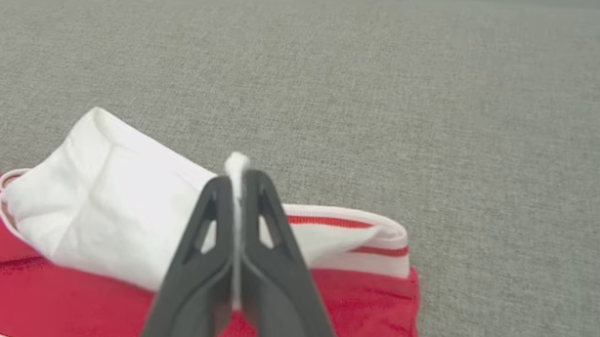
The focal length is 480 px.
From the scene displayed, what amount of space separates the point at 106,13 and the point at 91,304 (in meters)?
0.231

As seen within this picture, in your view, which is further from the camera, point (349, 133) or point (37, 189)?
point (349, 133)

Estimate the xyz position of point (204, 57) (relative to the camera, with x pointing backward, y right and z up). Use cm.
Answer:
(-28.4, -5.8, 6.8)

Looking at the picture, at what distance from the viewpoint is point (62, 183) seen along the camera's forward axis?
0.506 feet

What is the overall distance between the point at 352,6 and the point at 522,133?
0.468 ft

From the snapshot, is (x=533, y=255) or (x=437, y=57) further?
(x=437, y=57)

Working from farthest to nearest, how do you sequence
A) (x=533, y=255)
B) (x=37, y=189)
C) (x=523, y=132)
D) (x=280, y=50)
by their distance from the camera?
(x=280, y=50), (x=523, y=132), (x=533, y=255), (x=37, y=189)

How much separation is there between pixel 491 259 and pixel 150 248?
13.6 cm

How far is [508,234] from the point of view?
0.677 ft

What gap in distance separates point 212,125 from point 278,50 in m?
0.070

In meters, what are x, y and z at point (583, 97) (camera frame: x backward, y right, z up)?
(-0.250, 0.136, 0.035)

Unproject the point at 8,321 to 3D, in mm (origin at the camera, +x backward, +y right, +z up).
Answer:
(-191, -123, -66)

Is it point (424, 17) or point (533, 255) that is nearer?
point (533, 255)

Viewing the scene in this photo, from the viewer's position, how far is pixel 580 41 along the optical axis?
0.280 metres

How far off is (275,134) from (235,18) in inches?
4.45

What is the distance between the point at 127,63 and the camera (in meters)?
0.286

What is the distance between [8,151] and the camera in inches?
9.83

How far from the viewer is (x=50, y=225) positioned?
15.0 cm

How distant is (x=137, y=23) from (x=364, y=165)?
0.641 ft

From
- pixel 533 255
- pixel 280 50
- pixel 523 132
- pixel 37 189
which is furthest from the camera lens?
pixel 280 50

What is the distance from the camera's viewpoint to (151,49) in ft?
0.963

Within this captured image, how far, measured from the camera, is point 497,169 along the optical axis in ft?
0.739

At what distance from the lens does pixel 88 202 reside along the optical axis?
0.468 feet
